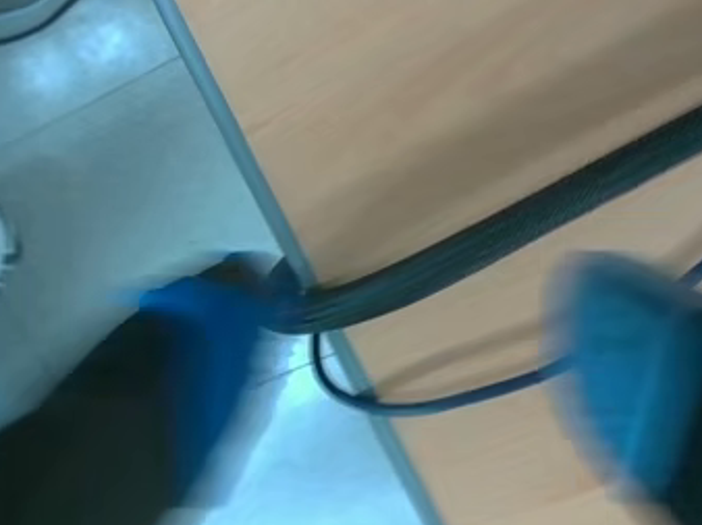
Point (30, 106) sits one thousand thirteen millimetres from the camera.
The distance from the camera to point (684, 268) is three hundred millimetres.
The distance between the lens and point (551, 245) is two hundred ninety-eight millimetres.
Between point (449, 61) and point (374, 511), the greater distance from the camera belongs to point (374, 511).
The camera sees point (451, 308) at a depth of three hundred eight millimetres.
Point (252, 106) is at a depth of two hundred eighty-six millimetres.
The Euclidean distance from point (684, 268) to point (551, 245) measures fifty millimetres.
